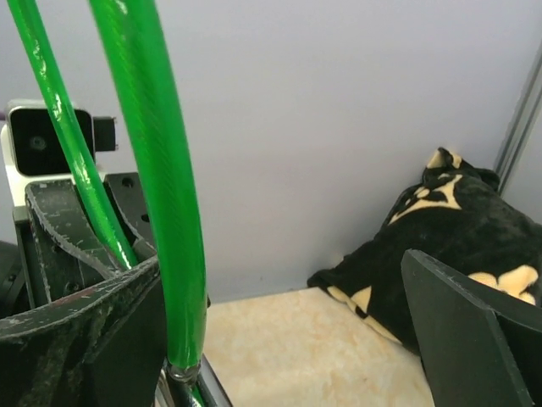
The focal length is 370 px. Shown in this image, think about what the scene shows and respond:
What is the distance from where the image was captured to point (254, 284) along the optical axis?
0.76 meters

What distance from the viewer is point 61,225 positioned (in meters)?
0.19

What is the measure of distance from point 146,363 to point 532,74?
79.3 centimetres

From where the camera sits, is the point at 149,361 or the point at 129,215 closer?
the point at 149,361

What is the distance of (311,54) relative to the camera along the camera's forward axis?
1.767 ft

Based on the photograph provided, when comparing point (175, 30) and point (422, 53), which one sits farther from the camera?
point (422, 53)

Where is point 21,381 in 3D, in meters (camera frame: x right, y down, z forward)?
(-0.042, 0.030, 0.066)

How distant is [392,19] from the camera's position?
535mm

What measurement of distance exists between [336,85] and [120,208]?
1.471ft

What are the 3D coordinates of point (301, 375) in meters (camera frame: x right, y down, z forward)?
(0.050, 0.272, 0.576)

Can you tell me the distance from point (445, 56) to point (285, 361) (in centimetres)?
57.1

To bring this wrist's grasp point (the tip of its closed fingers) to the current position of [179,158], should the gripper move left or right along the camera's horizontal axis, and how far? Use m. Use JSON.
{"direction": "left", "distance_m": 0.030}

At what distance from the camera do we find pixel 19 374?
0.214 ft

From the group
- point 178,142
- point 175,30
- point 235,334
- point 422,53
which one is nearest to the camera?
point 178,142

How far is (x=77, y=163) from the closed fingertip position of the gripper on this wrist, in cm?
13.5

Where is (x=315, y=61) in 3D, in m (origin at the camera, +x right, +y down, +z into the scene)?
(0.067, -0.213, 0.545)

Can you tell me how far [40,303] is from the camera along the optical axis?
19.1cm

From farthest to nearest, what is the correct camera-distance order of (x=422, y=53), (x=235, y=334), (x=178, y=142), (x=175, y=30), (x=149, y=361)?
1. (x=235, y=334)
2. (x=422, y=53)
3. (x=175, y=30)
4. (x=149, y=361)
5. (x=178, y=142)

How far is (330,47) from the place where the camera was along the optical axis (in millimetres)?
539

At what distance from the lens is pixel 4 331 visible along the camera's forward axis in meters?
0.07

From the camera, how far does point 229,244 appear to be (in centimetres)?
69.6

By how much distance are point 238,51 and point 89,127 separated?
325 mm

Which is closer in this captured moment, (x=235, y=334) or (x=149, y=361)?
(x=149, y=361)

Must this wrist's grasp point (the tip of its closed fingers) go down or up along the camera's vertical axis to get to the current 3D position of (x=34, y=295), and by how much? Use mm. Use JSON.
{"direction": "down", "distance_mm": 24}

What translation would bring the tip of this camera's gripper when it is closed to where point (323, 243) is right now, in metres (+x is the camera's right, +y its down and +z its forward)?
(0.098, 0.061, 0.602)

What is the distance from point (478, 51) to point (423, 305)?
2.075 feet

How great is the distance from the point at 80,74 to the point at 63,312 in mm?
479
